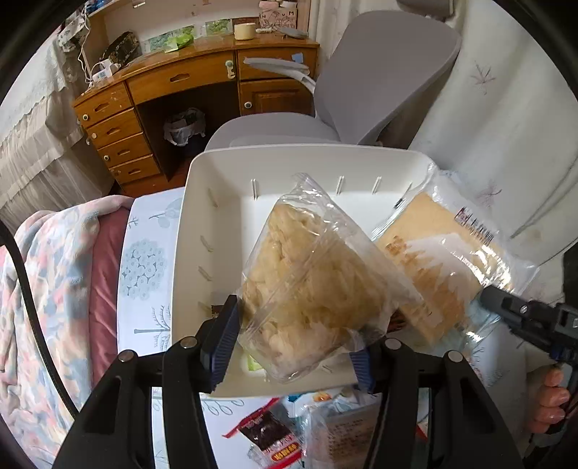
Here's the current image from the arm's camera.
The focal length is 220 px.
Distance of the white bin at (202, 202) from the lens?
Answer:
9.7 inches
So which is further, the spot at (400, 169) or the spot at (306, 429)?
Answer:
the spot at (400, 169)
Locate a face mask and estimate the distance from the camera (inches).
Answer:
I don't see any face mask in this image.
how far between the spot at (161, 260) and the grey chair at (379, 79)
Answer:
21.4 inches
